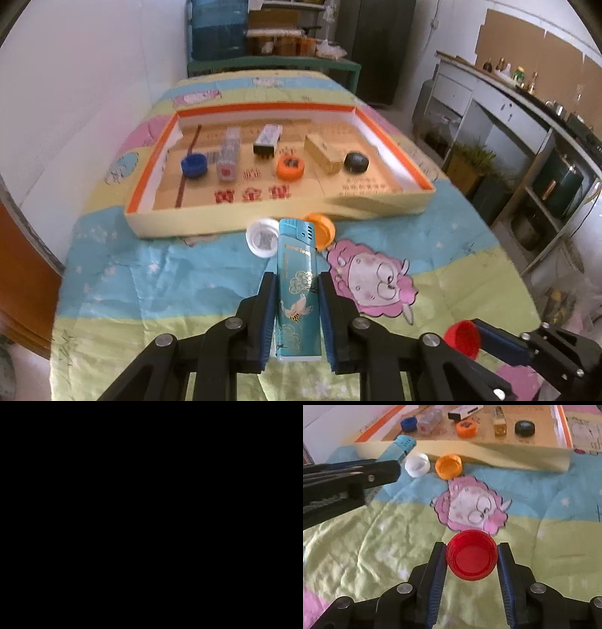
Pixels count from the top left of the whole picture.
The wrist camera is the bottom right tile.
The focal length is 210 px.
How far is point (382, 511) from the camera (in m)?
0.214
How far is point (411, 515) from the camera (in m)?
0.204
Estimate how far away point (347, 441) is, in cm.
35.9
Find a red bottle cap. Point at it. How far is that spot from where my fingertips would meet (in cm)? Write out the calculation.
Where the fingertips would meet: at (475, 551), depth ~ 12.9 cm
Red bottle cap: at (472, 558), depth ~ 11.6 cm
Forward = object depth - fingertip depth = 11.6 - 12.9 = -1.3 cm
Right of the fingertips ~ -0.1 cm
Down from the fingertips ~ 0.1 cm
Total distance = sqrt(forward**2 + right**2 + down**2) = sqrt((-1.3)**2 + (-0.1)**2 + 0.1**2) = 1.3 cm
